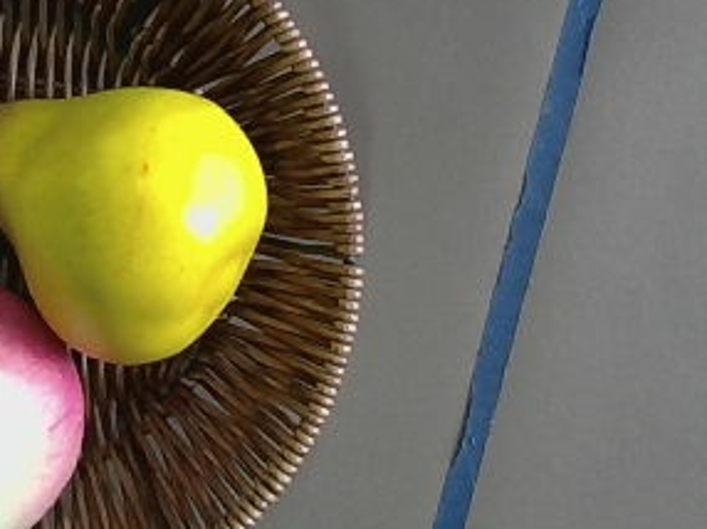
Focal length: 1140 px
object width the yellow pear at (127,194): 2.7 in
